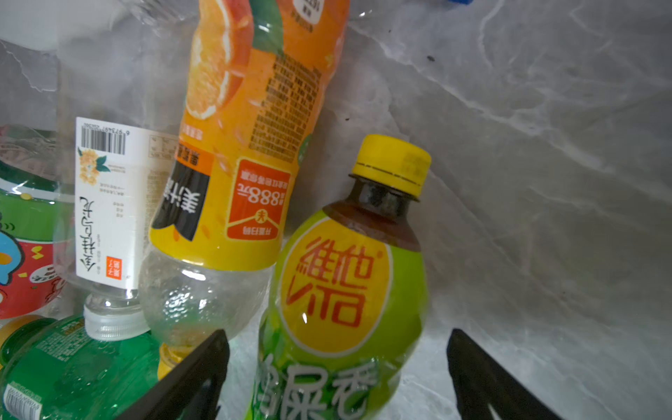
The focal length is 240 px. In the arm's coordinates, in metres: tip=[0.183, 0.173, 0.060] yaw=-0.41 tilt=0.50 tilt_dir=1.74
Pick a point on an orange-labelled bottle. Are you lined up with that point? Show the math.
Orange-labelled bottle: pixel (247, 145)
Where the gripper would land: (333, 343)
Error right in the image ~ -0.035 m
Error up in the image ~ 0.074 m
Image right, in the arm's axes = (cos(yaw), sin(yaw)) = (cos(-0.41), sin(-0.41)) = (0.917, -0.399)
Image up, in the arm's axes = (-sin(yaw), cos(yaw)) = (0.399, 0.917)
Move = error right * image right + error up * image up = -0.035 * (0.917, -0.399) + 0.074 * (0.399, 0.917) = (-0.003, 0.082) m
Target = tip + move = (0.183, 0.173) + (-0.003, 0.082) = (0.180, 0.255) m
Distance to move = sqrt((-0.003)**2 + 0.082**2) = 0.082 m
Lined up (within 0.02 m)? 0.082 >= 0.02, so no
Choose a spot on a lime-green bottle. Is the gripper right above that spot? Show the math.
Lime-green bottle: pixel (345, 291)
Where the gripper would land: (333, 343)
Error right in the image ~ 0.008 m
Error up in the image ~ 0.025 m
Image right, in the arm's axes = (cos(yaw), sin(yaw)) = (cos(-0.41), sin(-0.41)) = (0.917, -0.399)
Image up, in the arm's axes = (-sin(yaw), cos(yaw)) = (0.399, 0.917)
Move = error right * image right + error up * image up = 0.008 * (0.917, -0.399) + 0.025 * (0.399, 0.917) = (0.017, 0.020) m
Target = tip + move = (0.183, 0.173) + (0.017, 0.020) = (0.200, 0.193) m
Distance to move = sqrt(0.017**2 + 0.020**2) = 0.026 m
Lined up (within 0.02 m)? 0.026 >= 0.02, so no
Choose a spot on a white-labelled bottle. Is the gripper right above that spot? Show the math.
White-labelled bottle: pixel (109, 203)
Where the gripper would land: (333, 343)
Error right in the image ~ -0.119 m
Error up in the image ~ 0.052 m
Image right, in the arm's axes = (cos(yaw), sin(yaw)) = (cos(-0.41), sin(-0.41)) = (0.917, -0.399)
Image up, in the arm's axes = (-sin(yaw), cos(yaw)) = (0.399, 0.917)
Move = error right * image right + error up * image up = -0.119 * (0.917, -0.399) + 0.052 * (0.399, 0.917) = (-0.088, 0.095) m
Target = tip + move = (0.183, 0.173) + (-0.088, 0.095) = (0.095, 0.268) m
Distance to move = sqrt((-0.088)**2 + 0.095**2) = 0.129 m
Lined up (within 0.02 m)? 0.129 >= 0.02, so no
